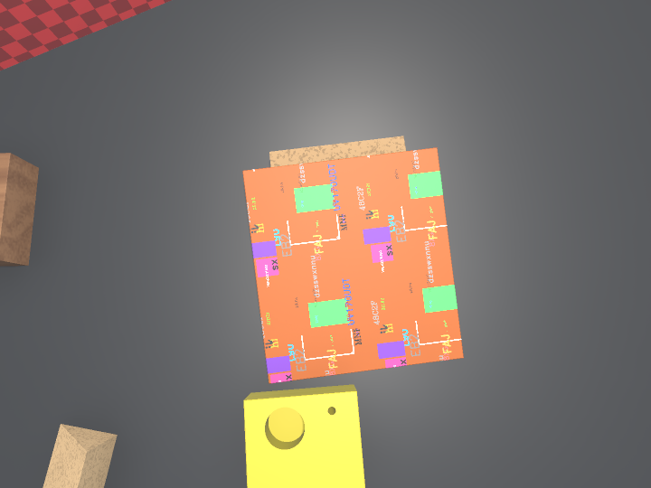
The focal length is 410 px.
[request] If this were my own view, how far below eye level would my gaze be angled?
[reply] Roughly 80°.
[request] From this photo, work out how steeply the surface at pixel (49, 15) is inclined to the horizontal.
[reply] Roughly 90°.
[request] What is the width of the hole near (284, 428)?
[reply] Roughly 1in.
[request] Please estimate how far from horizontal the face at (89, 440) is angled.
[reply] Roughly 90°.
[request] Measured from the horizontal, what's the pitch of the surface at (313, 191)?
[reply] Roughly 10°.
